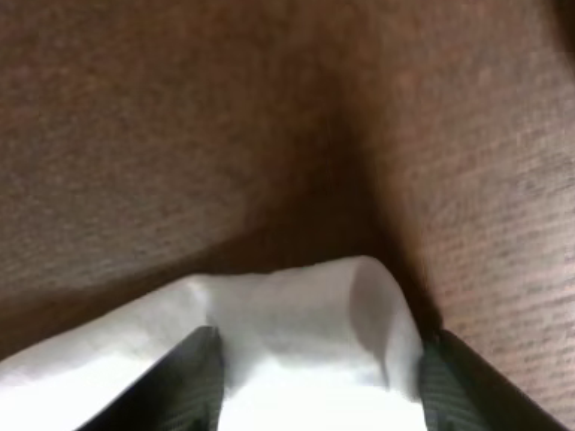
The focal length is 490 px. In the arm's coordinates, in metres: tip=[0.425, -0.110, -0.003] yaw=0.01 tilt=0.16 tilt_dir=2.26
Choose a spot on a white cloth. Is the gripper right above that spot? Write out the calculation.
White cloth: at (314, 324)
Spot straight below the gripper: (320, 353)
Error right in the image: about -0.001 m
Error up in the image: about 0.009 m
Image right, in the arm's axes = (cos(yaw), sin(yaw)) = (cos(0.01), sin(0.01)) = (1.000, 0.010)
Image up, in the arm's axes = (-sin(yaw), cos(yaw)) = (-0.010, 1.000)
Move = error right * image right + error up * image up = -0.001 * (1.000, 0.010) + 0.009 * (-0.010, 1.000) = (-0.001, 0.009) m
Target = tip + move = (0.425, -0.110) + (-0.001, 0.009) = (0.424, -0.101) m
Distance to move = sqrt((-0.001)^2 + 0.009^2) = 0.009 m
Lined up (within 0.02 m)? 0.009 < 0.02, so yes
